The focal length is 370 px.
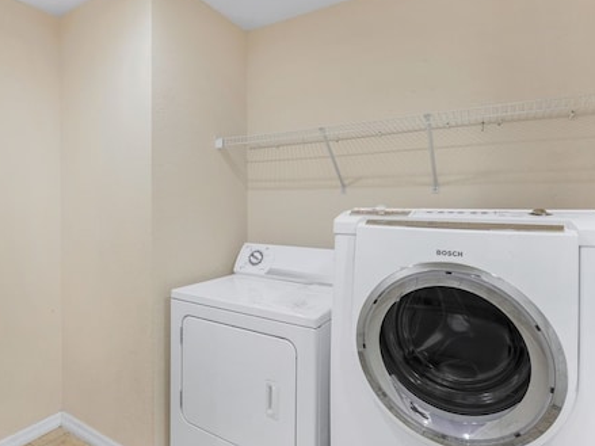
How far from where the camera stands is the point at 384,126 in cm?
200

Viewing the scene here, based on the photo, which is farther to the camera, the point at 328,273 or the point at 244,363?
the point at 328,273

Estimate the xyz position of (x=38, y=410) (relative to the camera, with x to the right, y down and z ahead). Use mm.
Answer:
(-1462, 1051, 1972)

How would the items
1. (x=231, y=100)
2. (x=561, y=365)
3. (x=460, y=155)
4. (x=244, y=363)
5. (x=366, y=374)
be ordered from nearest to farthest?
(x=561, y=365) < (x=366, y=374) < (x=244, y=363) < (x=460, y=155) < (x=231, y=100)

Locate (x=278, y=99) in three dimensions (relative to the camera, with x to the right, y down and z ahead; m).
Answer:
(-0.13, -0.78, 2.29)

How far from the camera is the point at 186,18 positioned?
186 cm

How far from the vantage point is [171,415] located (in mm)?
1745

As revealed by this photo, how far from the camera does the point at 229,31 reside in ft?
7.24

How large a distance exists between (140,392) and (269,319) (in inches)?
33.3

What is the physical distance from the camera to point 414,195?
198cm

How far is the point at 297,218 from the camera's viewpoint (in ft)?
7.41

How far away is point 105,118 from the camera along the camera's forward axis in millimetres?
1826

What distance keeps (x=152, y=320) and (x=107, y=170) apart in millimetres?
809

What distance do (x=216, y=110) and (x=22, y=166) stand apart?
3.65 ft

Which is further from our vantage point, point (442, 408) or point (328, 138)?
point (328, 138)

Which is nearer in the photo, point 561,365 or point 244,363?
point 561,365

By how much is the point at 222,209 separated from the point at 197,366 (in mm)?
888

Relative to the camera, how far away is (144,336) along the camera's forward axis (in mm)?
1743

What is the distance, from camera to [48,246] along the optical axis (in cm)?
200

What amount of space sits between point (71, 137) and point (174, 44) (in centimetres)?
83

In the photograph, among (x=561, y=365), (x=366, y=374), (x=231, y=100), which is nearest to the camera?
(x=561, y=365)

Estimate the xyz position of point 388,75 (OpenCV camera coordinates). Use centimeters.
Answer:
(47, -79, 200)

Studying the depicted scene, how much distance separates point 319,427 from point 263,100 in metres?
1.81
